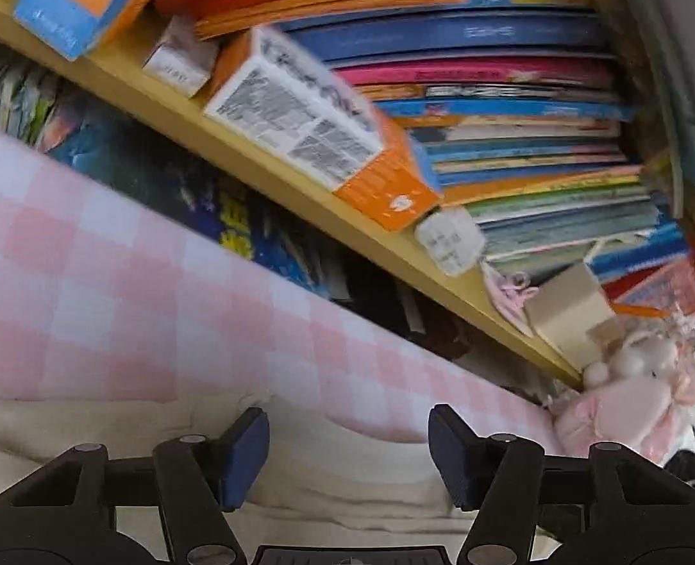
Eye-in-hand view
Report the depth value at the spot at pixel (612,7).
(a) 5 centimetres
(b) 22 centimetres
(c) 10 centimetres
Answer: (b) 22 centimetres
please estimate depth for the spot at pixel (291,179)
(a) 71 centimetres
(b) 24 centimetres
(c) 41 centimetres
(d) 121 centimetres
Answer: (b) 24 centimetres
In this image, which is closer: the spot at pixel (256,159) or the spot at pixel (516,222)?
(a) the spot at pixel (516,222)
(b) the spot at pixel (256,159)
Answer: (b) the spot at pixel (256,159)
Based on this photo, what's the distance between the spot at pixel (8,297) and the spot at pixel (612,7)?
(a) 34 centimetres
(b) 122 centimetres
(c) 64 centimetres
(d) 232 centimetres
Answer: (a) 34 centimetres
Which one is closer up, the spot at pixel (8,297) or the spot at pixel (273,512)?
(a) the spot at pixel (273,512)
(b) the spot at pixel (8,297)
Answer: (b) the spot at pixel (8,297)
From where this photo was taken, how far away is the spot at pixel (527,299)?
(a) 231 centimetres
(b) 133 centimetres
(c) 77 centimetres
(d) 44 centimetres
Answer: (d) 44 centimetres
